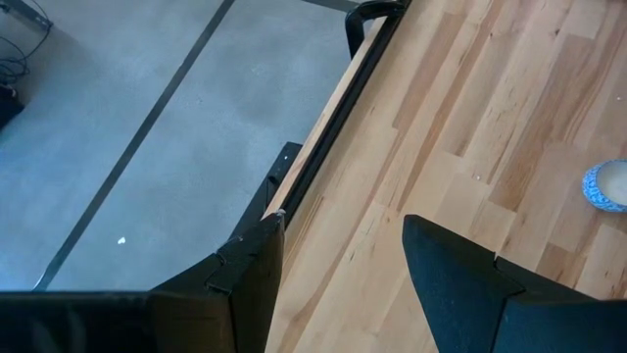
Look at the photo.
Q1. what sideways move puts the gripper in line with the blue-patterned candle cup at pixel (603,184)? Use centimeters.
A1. 33.8 cm to the right

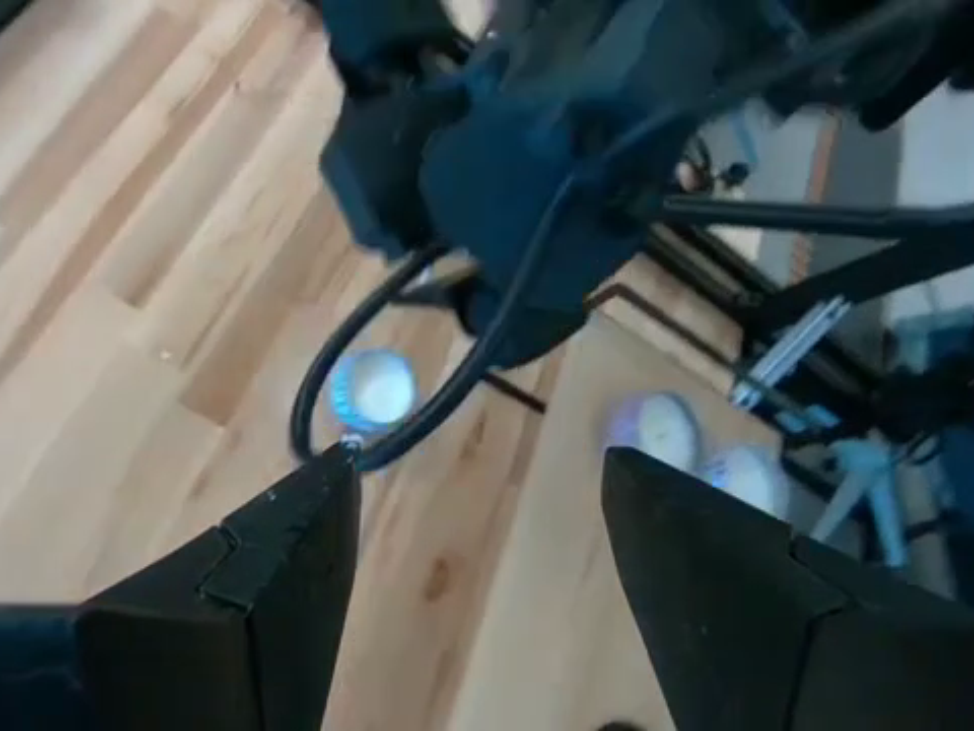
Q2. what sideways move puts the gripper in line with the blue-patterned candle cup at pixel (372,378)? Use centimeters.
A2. 5.1 cm to the left

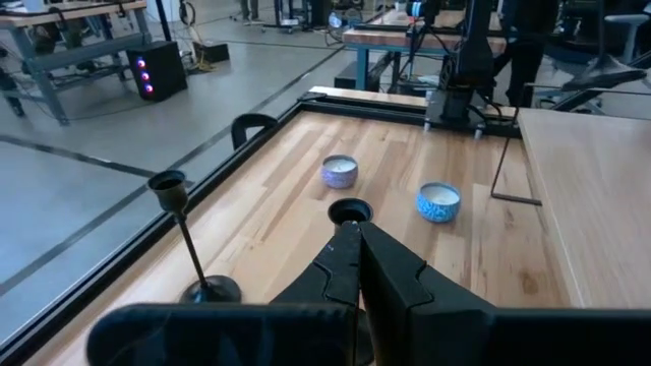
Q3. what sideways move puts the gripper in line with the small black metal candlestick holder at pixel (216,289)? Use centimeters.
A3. 14.0 cm to the left

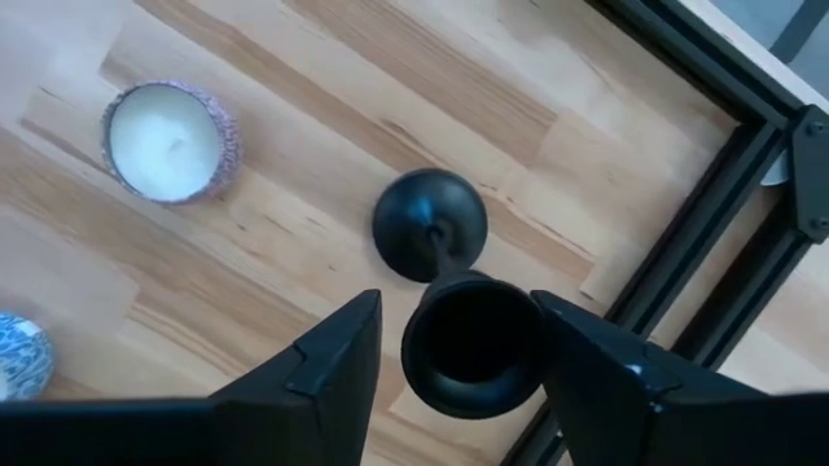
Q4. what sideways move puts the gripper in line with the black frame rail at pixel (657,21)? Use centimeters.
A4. 12.1 cm to the right

